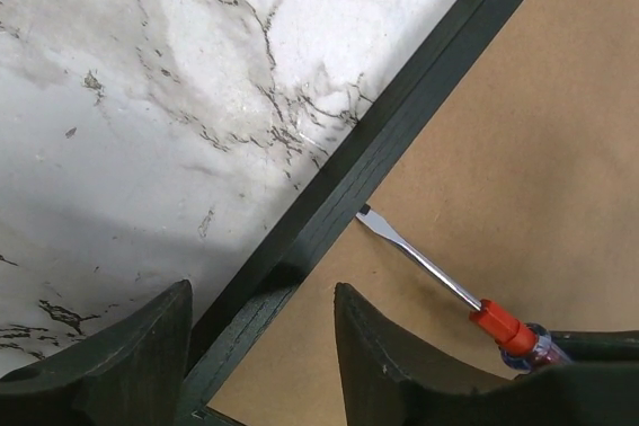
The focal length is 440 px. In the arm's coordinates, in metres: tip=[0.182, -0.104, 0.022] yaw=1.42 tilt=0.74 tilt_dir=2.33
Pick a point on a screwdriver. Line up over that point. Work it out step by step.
Screwdriver: pixel (527, 347)
Where the gripper would land: (259, 289)
Error right in the image: about 0.093 m
Error up in the image: about -0.028 m
Image right, in the arm's axes = (cos(yaw), sin(yaw)) = (cos(1.42), sin(1.42)) = (0.150, 0.989)
Image up, in the arm's axes = (-sin(yaw), cos(yaw)) = (-0.989, 0.150)
Move = error right * image right + error up * image up = 0.093 * (0.150, 0.989) + (-0.028) * (-0.989, 0.150) = (0.042, 0.088) m
Goal = tip + move = (0.182, -0.104) + (0.042, 0.088) = (0.224, -0.016) m
Length of the move = sqrt(0.042^2 + 0.088^2) = 0.098 m
Lined up to begin with (within 0.02 m)? 0.098 >= 0.02, so no
